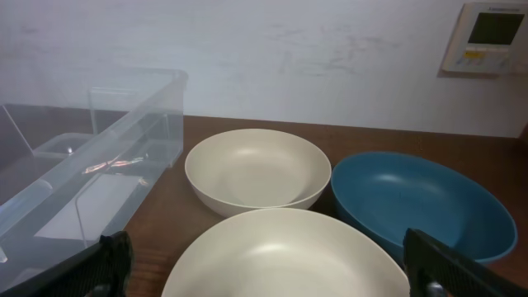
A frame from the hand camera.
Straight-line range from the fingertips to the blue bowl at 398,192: 14.3 in.
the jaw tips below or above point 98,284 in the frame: Above.
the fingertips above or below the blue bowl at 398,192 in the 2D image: Below.
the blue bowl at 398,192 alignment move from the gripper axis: Right: 7.9 in / down: 6.0 in.
